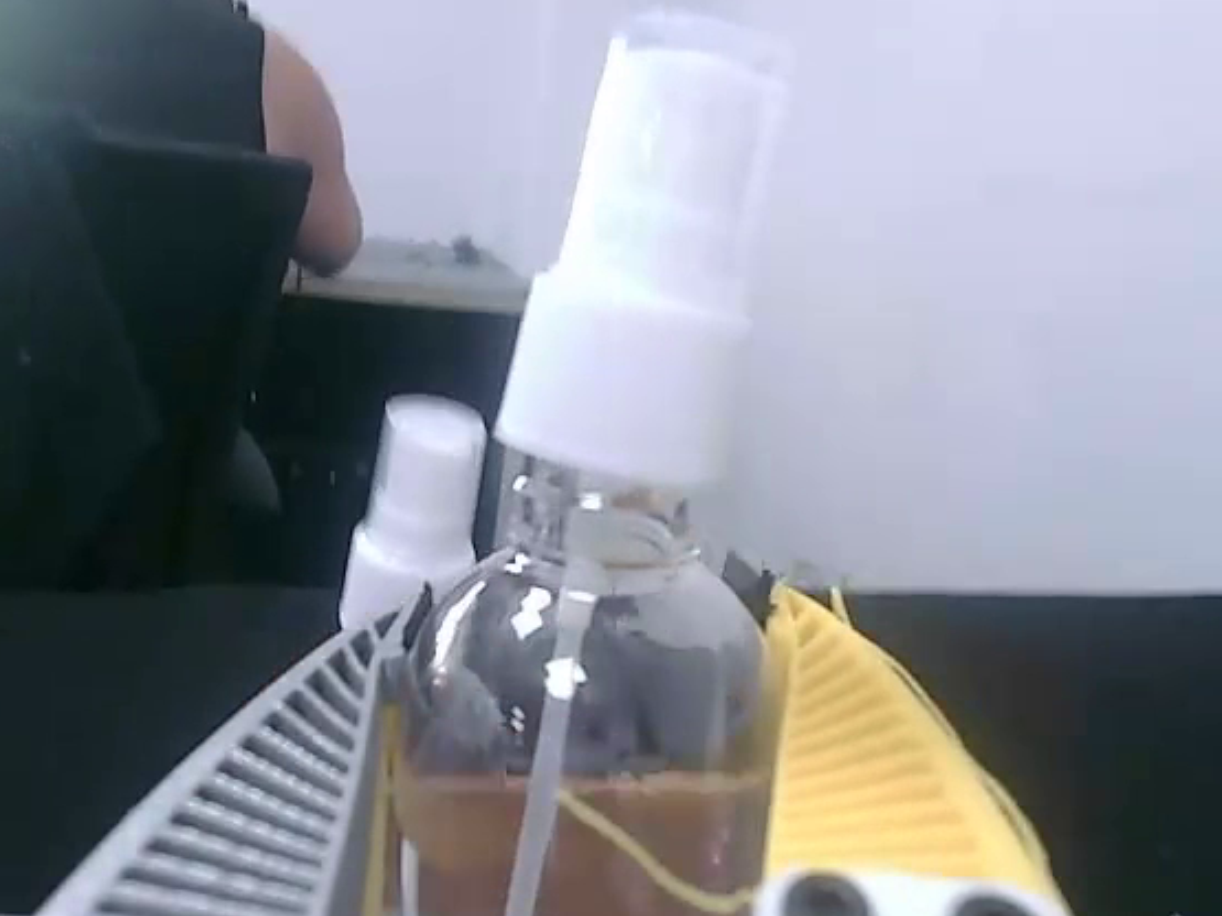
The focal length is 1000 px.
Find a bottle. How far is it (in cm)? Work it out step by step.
Pixel: (410, 542)
Edge pixels: (369, 509), (471, 529)
Span in the image = sqrt((471 - 369)**2 + (529 - 509)**2) = 104 px
Physical span ~ 1.8 cm
Distance = focal length * physical span / span in the image = 1000 * 1.8 / 104 = 17.3 cm
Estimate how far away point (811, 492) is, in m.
1.265
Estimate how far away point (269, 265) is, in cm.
62.2
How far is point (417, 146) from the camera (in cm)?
179.0
